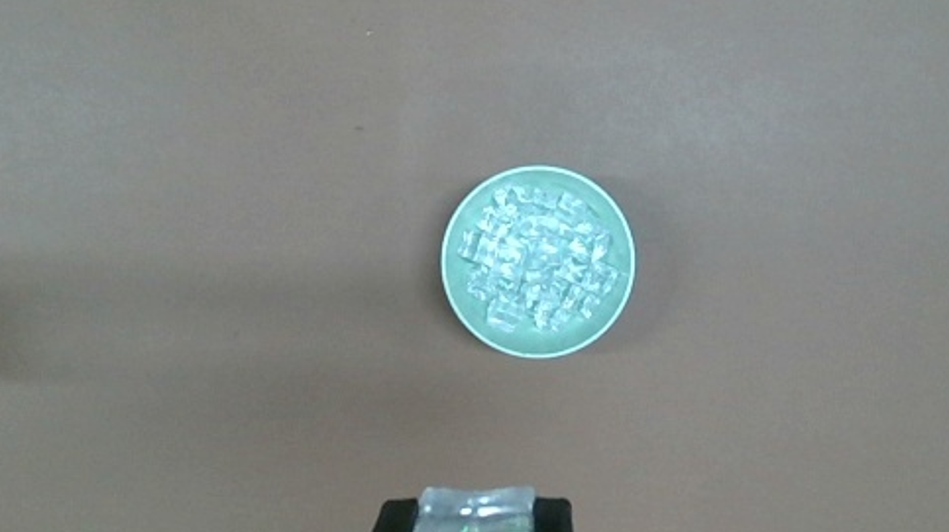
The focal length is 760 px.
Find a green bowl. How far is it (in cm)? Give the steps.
Location: (450, 262)
Edge pixels: (441, 262), (635, 262)
Span in pixels = 635 - 441 = 194 px
True span: about 13.8 cm
Distance = focal length * true span / span in pixels = 760 * 13.8 / 194 = 54.1 cm
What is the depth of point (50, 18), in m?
0.566
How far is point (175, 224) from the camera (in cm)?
58.2
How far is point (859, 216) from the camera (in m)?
0.574
